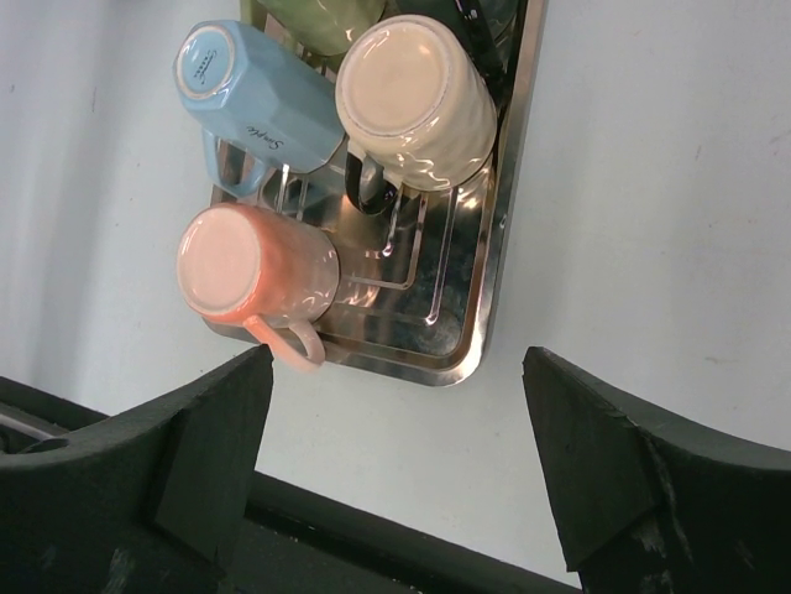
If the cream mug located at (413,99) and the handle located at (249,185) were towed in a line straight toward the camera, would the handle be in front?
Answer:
no
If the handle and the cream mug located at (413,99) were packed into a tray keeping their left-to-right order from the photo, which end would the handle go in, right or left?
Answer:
left
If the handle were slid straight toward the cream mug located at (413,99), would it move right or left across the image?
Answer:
right
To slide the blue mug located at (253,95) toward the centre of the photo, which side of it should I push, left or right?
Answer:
left
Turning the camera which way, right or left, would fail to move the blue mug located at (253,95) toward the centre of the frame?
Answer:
right
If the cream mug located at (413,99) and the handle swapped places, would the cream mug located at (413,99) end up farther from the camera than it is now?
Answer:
yes
